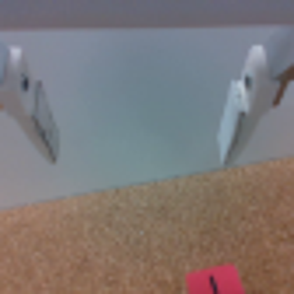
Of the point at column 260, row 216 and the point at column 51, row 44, the point at column 51, row 44 is higher.
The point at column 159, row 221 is 0.000 m above the table.
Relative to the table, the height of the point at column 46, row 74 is 0.142 m.
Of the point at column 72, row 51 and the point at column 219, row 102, the point at column 219, row 102 is lower.
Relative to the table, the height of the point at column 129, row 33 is 0.164 m.
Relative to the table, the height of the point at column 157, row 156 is 0.028 m.
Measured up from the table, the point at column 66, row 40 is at 0.169 m.
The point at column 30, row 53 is 0.164 m above the table.
